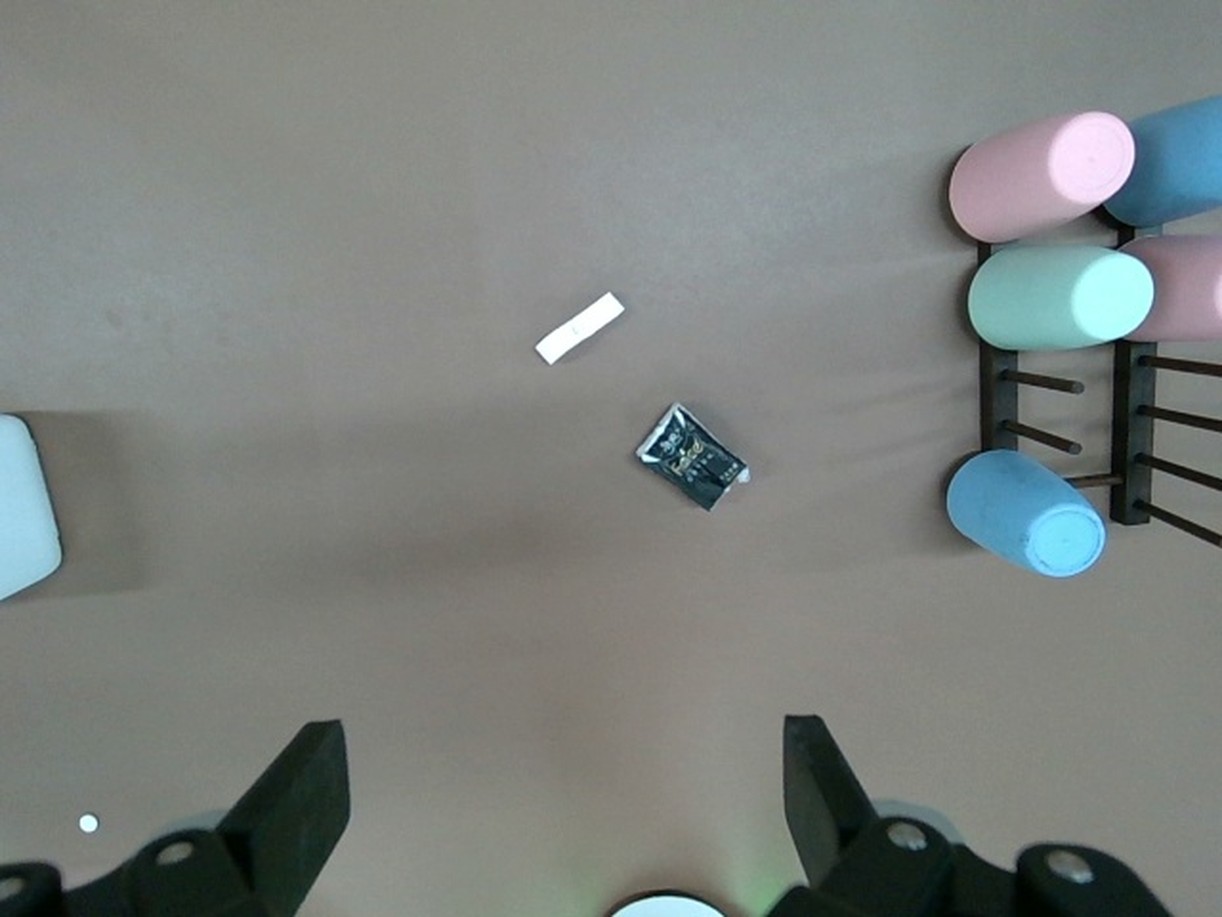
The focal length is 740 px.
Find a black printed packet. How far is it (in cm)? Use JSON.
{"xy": [680, 449], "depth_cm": 57.9}
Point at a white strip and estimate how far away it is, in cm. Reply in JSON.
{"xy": [596, 316], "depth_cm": 57.5}
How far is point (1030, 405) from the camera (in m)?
0.589
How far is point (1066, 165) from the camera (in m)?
0.434
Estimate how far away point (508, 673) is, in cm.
65.2
